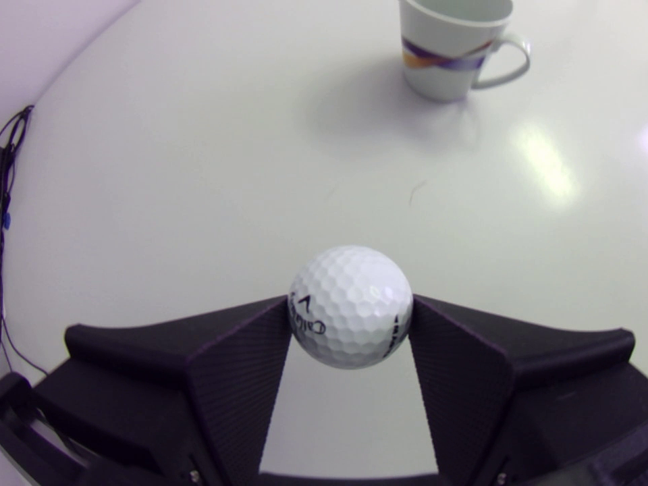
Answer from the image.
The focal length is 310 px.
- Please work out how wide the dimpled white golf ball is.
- 49 mm
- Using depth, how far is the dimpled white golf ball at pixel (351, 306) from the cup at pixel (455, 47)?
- 166 mm
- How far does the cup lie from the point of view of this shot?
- 164 mm
